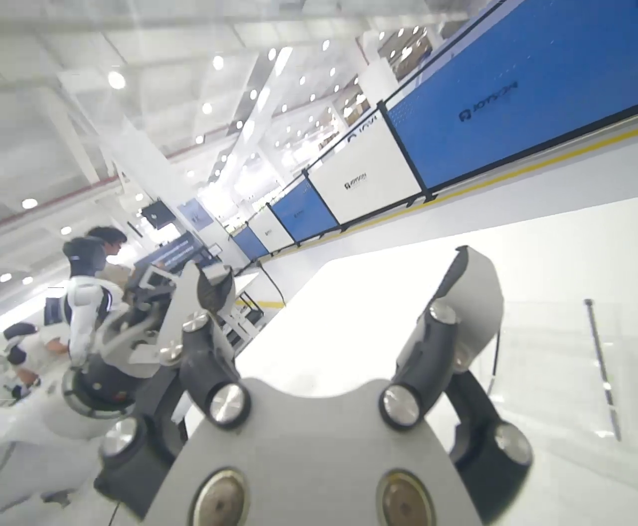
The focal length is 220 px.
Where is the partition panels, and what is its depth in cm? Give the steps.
Location: (499, 100)
Edges: (499, 21), (547, 147)
Size in pixels = √((547 - 499)² + (147 - 21)²) = 135 px
True size ≈ 88.2 cm
Depth = focal length · true size / size in pixels = 220 · 88.2 / 135 = 143.7 cm
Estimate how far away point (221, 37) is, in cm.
300.6
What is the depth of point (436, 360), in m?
0.068
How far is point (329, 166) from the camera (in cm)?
276.3
